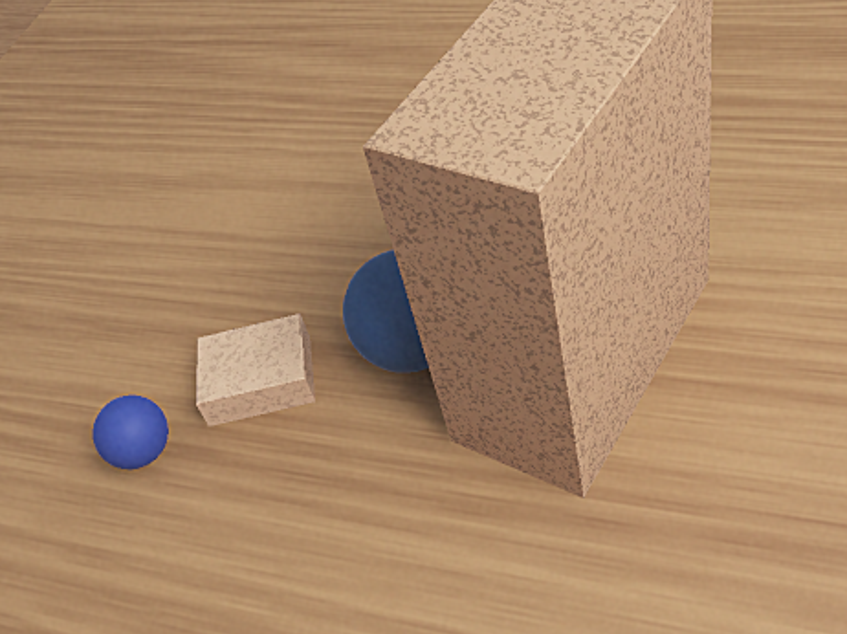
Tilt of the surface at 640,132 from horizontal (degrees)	90 deg
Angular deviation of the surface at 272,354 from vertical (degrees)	90 deg
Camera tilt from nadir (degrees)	42 deg
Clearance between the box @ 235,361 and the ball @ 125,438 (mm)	18 millimetres
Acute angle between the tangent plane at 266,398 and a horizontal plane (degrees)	89 deg
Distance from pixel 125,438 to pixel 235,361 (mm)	73 millimetres
